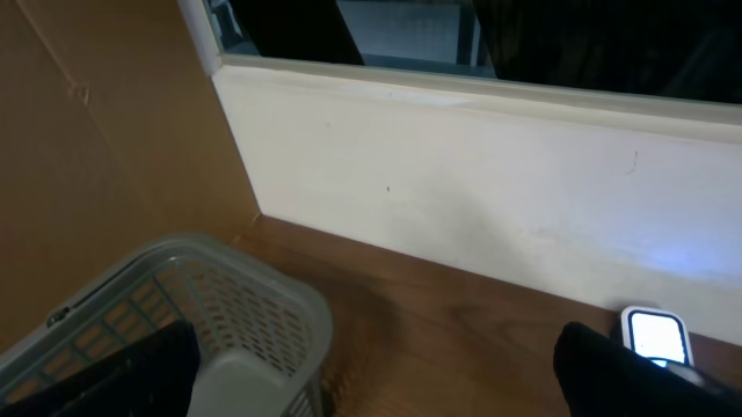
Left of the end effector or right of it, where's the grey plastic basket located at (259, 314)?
left
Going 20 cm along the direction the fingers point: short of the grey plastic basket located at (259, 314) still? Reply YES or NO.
YES
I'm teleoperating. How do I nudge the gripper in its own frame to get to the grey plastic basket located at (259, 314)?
left 15.4 cm, then down 27.7 cm, then forward 31.9 cm
